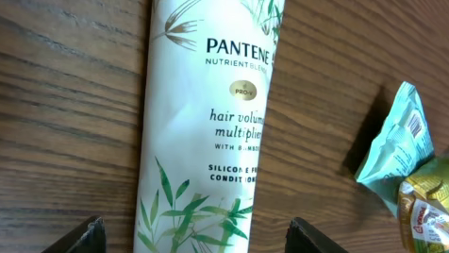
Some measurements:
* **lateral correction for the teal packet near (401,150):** 161 millimeters to the right
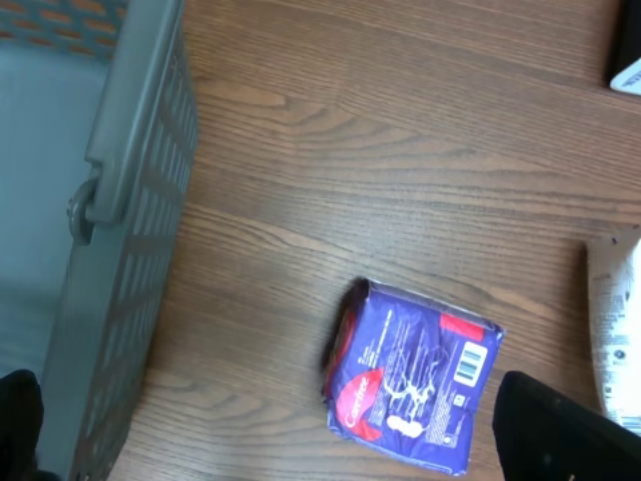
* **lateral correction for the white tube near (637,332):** 296 millimeters to the right
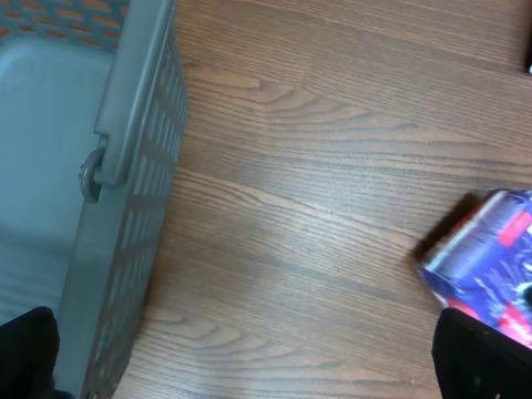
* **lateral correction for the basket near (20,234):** 253 millimeters to the left
